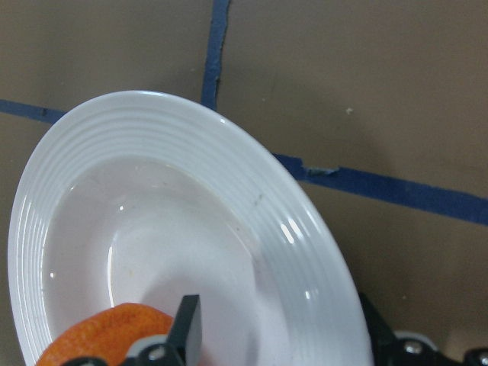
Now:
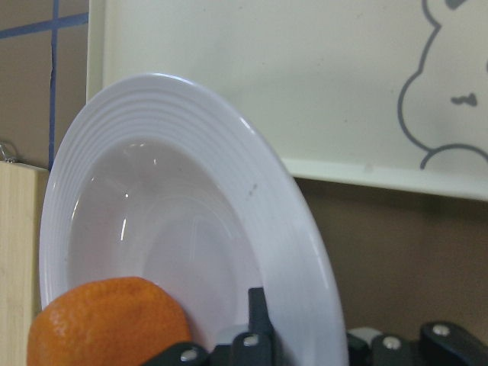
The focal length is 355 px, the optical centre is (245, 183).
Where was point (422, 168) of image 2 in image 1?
out of view
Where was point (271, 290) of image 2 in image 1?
moved
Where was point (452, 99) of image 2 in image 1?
out of view
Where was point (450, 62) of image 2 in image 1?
out of view
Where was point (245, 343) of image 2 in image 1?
on the gripper
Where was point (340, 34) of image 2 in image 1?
out of view
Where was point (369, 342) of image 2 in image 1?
on the gripper
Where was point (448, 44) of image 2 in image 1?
out of view
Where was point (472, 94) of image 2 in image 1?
out of view
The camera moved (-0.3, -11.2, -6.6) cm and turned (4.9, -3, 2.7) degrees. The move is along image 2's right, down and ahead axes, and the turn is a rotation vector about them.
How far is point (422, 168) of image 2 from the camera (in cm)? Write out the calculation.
Same point in image 1: out of view, so can't triangulate
Depth: about 17.8 cm
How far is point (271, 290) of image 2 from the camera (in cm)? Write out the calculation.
Same point in image 1: it moved, so can't triangulate
Depth: about 12.1 cm
